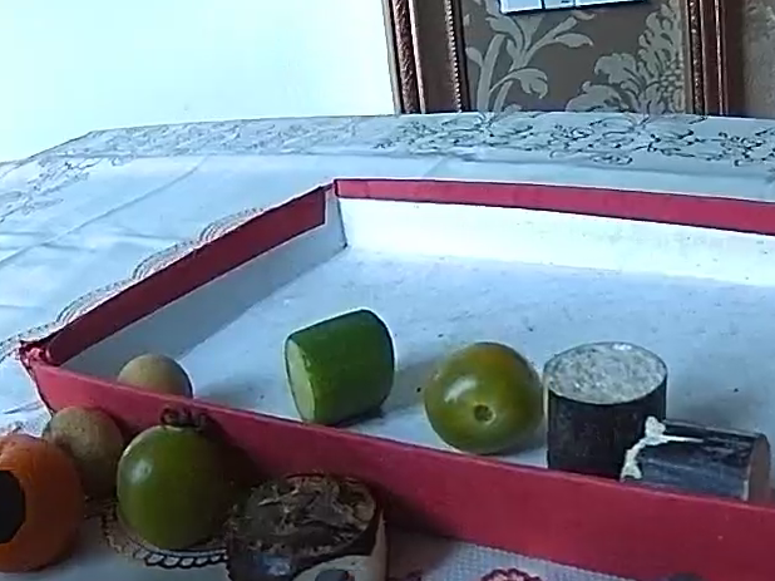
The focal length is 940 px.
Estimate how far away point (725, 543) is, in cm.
20.3
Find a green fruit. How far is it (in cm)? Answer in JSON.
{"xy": [176, 493], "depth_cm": 24.2}
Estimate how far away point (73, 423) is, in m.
0.273
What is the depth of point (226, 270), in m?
0.390
